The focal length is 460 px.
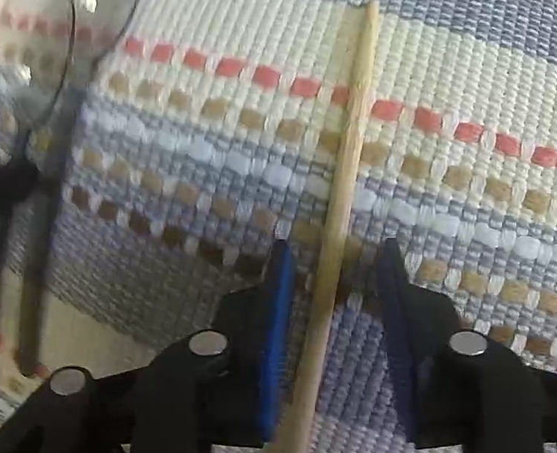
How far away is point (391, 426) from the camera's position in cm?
12.9

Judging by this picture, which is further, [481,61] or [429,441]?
[481,61]

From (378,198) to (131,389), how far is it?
0.087 metres

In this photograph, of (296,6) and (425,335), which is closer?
(425,335)

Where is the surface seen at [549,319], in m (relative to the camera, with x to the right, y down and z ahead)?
(0.081, 0.032, 0.121)

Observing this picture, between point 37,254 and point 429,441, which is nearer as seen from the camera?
point 429,441

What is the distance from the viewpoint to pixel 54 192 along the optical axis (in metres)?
0.154

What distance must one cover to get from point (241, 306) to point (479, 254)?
0.239 ft

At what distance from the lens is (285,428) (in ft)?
0.442

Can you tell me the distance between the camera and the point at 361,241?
0.435ft

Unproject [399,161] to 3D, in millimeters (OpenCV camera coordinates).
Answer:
(36, -19, 131)

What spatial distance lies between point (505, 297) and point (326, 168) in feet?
0.219

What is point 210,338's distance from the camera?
8.6cm

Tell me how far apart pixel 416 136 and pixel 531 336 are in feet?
0.235

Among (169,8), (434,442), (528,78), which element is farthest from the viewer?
(169,8)

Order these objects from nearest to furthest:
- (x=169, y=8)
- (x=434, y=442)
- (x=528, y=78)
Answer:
1. (x=434, y=442)
2. (x=528, y=78)
3. (x=169, y=8)

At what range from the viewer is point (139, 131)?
0.485 feet

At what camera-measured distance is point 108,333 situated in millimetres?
148

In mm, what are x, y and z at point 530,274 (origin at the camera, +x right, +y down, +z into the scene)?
(74, 17, 122)

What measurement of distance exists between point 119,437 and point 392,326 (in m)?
0.060

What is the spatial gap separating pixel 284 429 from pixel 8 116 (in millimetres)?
154

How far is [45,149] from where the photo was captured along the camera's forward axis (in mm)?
156

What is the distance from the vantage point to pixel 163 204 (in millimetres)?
145
